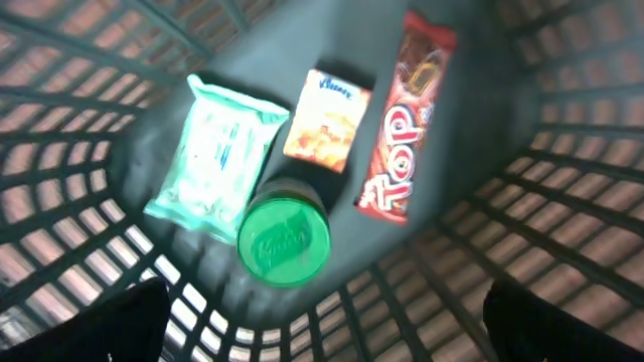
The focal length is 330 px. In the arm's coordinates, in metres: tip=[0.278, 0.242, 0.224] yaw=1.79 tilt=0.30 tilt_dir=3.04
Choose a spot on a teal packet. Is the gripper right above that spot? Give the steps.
Teal packet: at (233, 121)
Going straight down, the gripper lands at: (304, 197)
Error right in the image ≈ -0.053 m
Error up in the image ≈ 0.051 m
Image right, in the arm's axes = (cos(yaw), sin(yaw)) = (cos(1.79), sin(1.79)) = (-0.217, 0.976)
Image up, in the arm's axes = (-sin(yaw), cos(yaw)) = (-0.976, -0.217)
Move = error right · image right + error up · image up = -0.053 · (-0.217, 0.976) + 0.051 · (-0.976, -0.217) = (-0.038, -0.063) m
Target = tip + move = (0.278, 0.242) + (-0.038, -0.063) = (0.240, 0.179) m
Distance to move = √((-0.038)² + (-0.063)²) = 0.074 m
Lined up (within 0.02 m)? 0.074 ≥ 0.02, so no
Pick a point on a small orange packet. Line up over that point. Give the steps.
Small orange packet: at (334, 101)
Going straight down, the gripper lands at: (304, 197)
Error right in the image ≈ 0.025 m
Error up in the image ≈ 0.068 m
Image right, in the arm's axes = (cos(yaw), sin(yaw)) = (cos(1.79), sin(1.79)) = (-0.217, 0.976)
Image up, in the arm's axes = (-sin(yaw), cos(yaw)) = (-0.976, -0.217)
Move = error right · image right + error up · image up = 0.025 · (-0.217, 0.976) + 0.068 · (-0.976, -0.217) = (-0.072, 0.010) m
Target = tip + move = (0.278, 0.242) + (-0.072, 0.010) = (0.206, 0.252) m
Distance to move = √((-0.072)² + 0.010²) = 0.073 m
Lined up to begin with (within 0.02 m)? 0.073 ≥ 0.02, so no
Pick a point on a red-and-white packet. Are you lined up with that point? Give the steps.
Red-and-white packet: at (428, 45)
Going straight down, the gripper lands at: (304, 197)
Error right in the image ≈ 0.109 m
Error up in the image ≈ 0.117 m
Image right, in the arm's axes = (cos(yaw), sin(yaw)) = (cos(1.79), sin(1.79)) = (-0.217, 0.976)
Image up, in the arm's axes = (-sin(yaw), cos(yaw)) = (-0.976, -0.217)
Move = error right · image right + error up · image up = 0.109 · (-0.217, 0.976) + 0.117 · (-0.976, -0.217) = (-0.138, 0.081) m
Target = tip + move = (0.278, 0.242) + (-0.138, 0.081) = (0.140, 0.323) m
Distance to move = √((-0.138)² + 0.081²) = 0.160 m
Lined up (within 0.02 m)? 0.160 ≥ 0.02, so no
